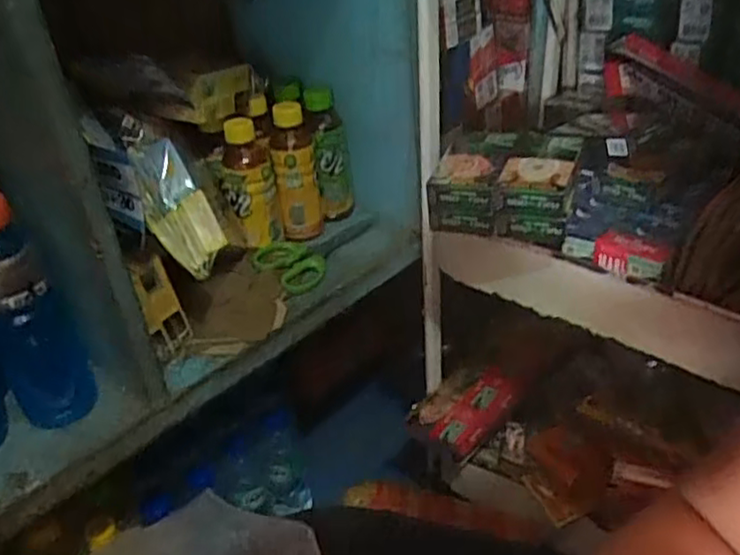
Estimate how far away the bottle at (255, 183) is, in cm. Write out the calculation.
Opposite edges: (232, 118), (264, 247)
Real span ≈ 13.6 cm
Span in the image = √((264 − 232)² + (247 − 118)²) = 133 px
Focal length ≈ 680 px
Distance from the camera = focal length × real span / span in the image = 680 × 13.6 / 133 = 69.5 cm
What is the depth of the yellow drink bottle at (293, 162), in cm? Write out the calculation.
Opposite edges: (285, 100), (304, 240)
Real span ≈ 15.1 cm
Span in the image = √((304 − 285)² + (240 − 100)²) = 141 px
Distance from the camera = focal length × real span / span in the image = 680 × 15.1 / 141 = 72.8 cm
